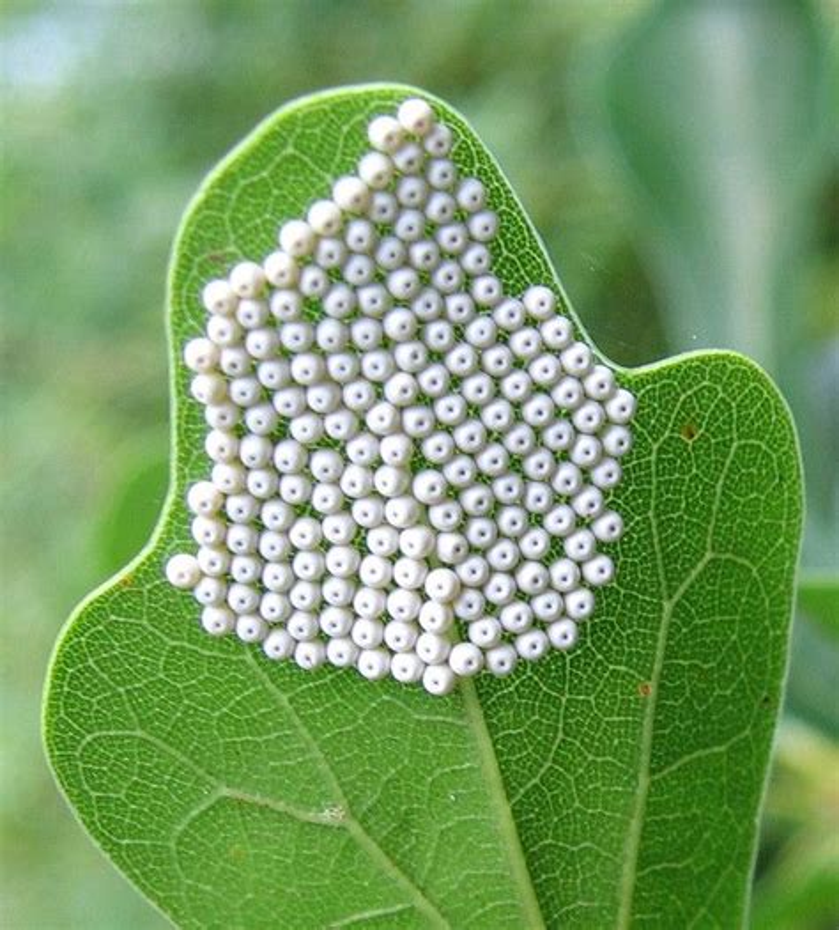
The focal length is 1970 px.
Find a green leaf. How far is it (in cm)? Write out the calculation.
Pixel: (491, 751)
Opposite edges: (52, 759), (788, 589)
Size in the image = √((788 - 52)² + (759 - 589)²) = 755 px
True size ≈ 2.6 cm
Distance = focal length · true size / size in the image = 1970 · 2.6 / 755 = 6.8 cm
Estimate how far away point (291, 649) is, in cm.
6.6
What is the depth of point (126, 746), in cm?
6.7
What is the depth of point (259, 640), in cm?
6.6
